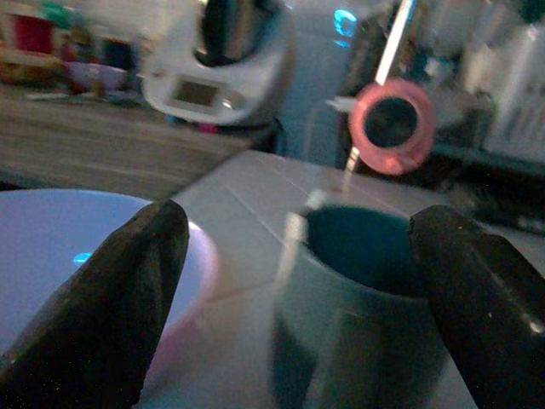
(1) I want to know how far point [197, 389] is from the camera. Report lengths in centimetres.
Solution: about 15.4 centimetres
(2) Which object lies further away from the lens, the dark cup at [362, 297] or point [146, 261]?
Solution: the dark cup at [362, 297]
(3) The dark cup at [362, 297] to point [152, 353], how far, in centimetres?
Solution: about 6.4 centimetres
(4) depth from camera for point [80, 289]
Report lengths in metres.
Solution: about 0.061 metres
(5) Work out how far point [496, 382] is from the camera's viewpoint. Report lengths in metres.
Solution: about 0.065 metres
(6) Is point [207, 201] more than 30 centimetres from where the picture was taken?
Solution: yes
